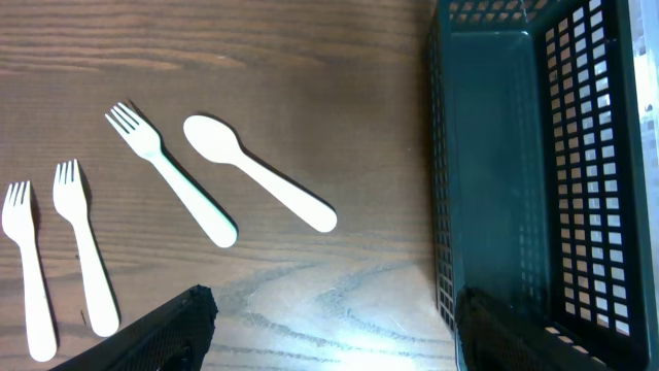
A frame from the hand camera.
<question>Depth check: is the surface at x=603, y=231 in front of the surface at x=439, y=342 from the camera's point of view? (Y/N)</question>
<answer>Y.</answer>
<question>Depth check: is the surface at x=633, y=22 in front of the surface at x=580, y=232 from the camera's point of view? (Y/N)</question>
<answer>N.</answer>
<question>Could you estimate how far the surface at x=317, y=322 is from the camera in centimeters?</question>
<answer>I'd say 29.6 cm.</answer>
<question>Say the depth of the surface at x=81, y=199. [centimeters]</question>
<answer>Around 30.0 cm.</answer>
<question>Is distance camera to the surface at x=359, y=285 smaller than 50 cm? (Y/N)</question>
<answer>Y.</answer>
